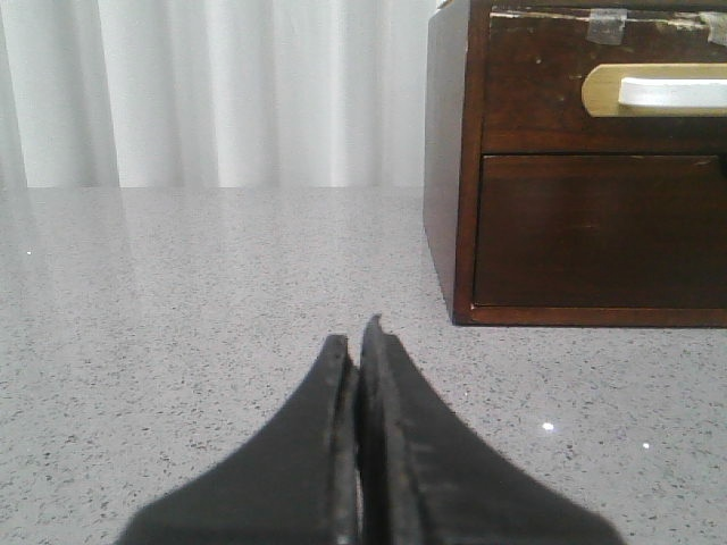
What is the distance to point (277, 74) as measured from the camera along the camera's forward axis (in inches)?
28.77

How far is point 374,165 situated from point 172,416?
54.4cm

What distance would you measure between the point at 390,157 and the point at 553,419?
0.542 m

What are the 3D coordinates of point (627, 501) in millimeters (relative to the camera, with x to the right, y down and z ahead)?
(106, 103, 227)

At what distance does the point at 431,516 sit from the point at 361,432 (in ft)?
0.144

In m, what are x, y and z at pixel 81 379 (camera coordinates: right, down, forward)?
(-0.160, 0.075, 0.317)

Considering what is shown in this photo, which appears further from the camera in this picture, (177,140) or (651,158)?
(177,140)

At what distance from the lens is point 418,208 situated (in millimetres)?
676

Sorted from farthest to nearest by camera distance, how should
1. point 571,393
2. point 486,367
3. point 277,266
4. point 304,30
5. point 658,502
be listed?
point 304,30
point 277,266
point 486,367
point 571,393
point 658,502

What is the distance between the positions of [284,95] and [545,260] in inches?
19.29

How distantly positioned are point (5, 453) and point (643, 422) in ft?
0.994

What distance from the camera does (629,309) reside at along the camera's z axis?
1.200ft

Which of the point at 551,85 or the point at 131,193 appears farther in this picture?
the point at 131,193

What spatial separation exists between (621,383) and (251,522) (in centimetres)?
30.3

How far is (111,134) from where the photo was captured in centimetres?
75.9

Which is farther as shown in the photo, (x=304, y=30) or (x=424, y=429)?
(x=304, y=30)

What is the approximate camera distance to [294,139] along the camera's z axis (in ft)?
2.496

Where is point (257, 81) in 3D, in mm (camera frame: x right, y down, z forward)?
(-141, -218, 733)

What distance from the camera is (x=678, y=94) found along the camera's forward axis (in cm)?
29.2

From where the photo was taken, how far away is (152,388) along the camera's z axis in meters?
0.308

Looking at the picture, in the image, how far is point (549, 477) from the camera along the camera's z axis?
0.241m

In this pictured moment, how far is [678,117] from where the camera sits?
325 mm

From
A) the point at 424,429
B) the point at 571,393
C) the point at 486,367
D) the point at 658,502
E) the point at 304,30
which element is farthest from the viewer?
the point at 304,30
